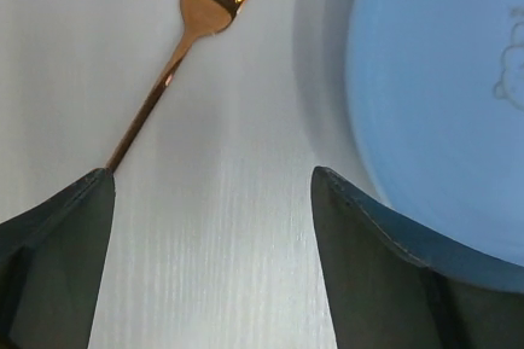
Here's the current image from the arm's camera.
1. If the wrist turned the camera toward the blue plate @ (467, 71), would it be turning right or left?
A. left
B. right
B. right
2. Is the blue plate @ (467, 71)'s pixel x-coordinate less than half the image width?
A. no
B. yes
A. no
